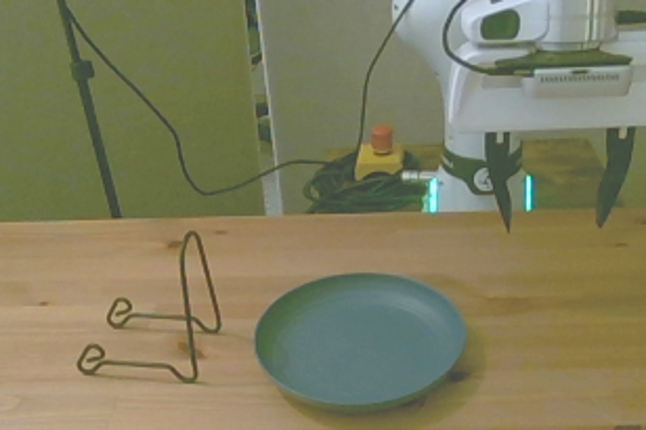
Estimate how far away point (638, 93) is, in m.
0.700
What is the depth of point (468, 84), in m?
0.698
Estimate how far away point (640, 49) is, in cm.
68.3
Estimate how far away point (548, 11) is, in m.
0.651
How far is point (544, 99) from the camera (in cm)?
70.4
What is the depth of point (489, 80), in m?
0.701
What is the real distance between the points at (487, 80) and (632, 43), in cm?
12.1
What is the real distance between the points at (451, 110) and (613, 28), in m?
0.145
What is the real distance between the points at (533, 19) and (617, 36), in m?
0.084
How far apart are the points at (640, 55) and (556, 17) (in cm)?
8.7
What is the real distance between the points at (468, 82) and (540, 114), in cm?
6.9
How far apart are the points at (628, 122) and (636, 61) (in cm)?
5.2
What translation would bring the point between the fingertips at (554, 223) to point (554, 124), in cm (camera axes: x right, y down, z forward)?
-1.4, -8.2, -6.0
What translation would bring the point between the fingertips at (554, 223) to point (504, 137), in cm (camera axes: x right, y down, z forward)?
-5.6, -7.3, -4.7
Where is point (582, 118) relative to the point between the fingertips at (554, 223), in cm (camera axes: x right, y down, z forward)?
0.8, -8.6, -6.4
